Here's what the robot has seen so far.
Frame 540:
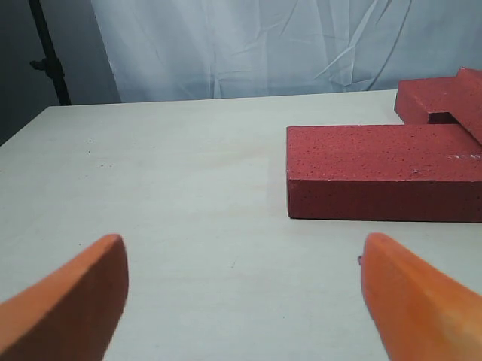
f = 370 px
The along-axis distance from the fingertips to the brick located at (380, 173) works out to 25.0 centimeters.
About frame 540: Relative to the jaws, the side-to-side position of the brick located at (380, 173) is 14.1 centimeters right.
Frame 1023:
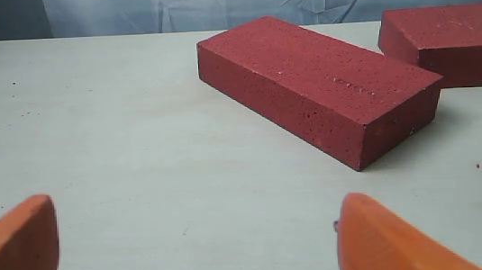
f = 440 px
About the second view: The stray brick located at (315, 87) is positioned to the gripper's right.
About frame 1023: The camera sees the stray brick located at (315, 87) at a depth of 42.9 centimeters.
